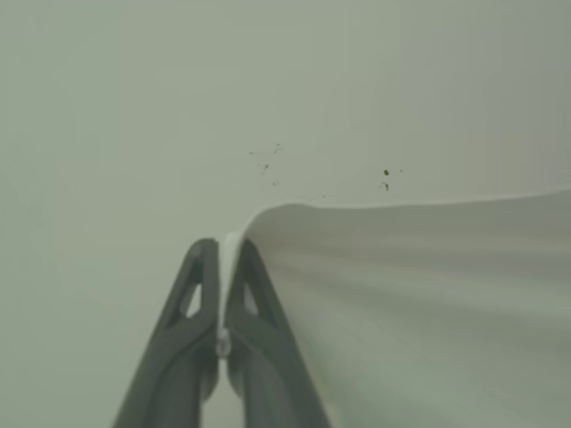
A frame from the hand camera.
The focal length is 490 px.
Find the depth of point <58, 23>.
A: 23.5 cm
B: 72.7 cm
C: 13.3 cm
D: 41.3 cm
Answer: D
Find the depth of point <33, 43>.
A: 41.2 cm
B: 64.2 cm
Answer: A
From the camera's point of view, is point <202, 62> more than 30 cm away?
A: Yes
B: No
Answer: A
